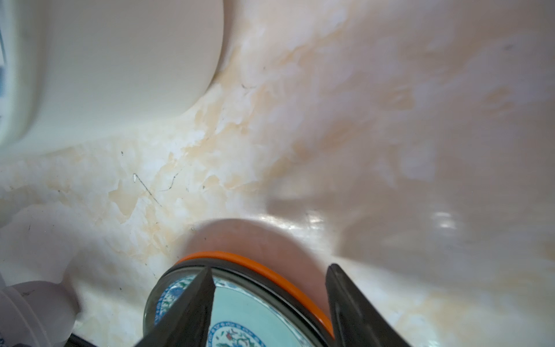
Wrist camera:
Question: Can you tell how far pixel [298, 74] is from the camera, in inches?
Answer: Roughly 3.6 inches

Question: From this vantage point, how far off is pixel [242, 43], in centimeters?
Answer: Roughly 9.9 centimeters

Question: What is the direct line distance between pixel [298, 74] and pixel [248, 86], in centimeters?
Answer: Roughly 2.7 centimeters

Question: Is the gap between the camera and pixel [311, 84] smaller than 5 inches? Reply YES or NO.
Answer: YES

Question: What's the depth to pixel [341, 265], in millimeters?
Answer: Roughly 106 millimeters

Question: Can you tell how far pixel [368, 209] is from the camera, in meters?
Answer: Roughly 0.094 meters

